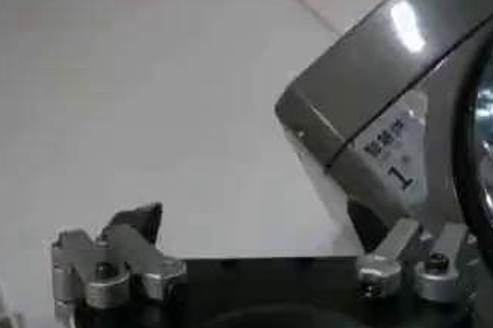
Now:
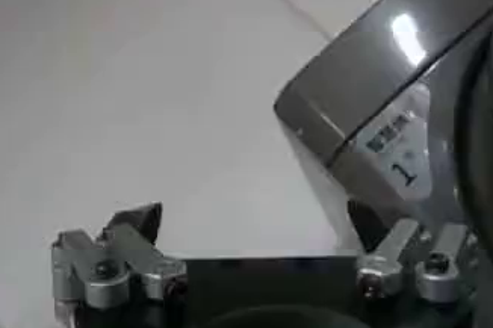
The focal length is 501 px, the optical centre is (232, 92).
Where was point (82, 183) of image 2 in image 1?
[87, 171]
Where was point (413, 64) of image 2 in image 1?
[414, 67]
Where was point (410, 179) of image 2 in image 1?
[406, 182]
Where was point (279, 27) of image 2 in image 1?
[281, 18]
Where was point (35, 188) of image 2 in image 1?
[41, 175]
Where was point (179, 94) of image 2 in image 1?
[182, 83]
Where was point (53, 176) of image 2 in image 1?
[58, 163]
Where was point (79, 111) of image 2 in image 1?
[83, 99]
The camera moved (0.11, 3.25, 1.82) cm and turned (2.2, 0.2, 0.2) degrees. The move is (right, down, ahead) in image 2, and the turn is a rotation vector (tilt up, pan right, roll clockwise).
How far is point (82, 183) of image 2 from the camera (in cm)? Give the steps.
Match in image 1: (87, 171)
Lens distortion: small
Corrected for the turn = (87, 171) rotated by (-2.2, -0.2, -0.2) degrees = (84, 191)
Parallax in y = 191 − 183 = 8 px, too small to triangulate
Depth by eye ≈ 172.6 cm
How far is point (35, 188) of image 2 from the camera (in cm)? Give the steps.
Match in image 1: (41, 175)
Lens distortion: small
Corrected for the turn = (41, 175) rotated by (-2.2, -0.2, -0.2) degrees = (38, 196)
Parallax in y = 196 − 188 = 8 px, too small to triangulate
Depth by eye ≈ 177.7 cm
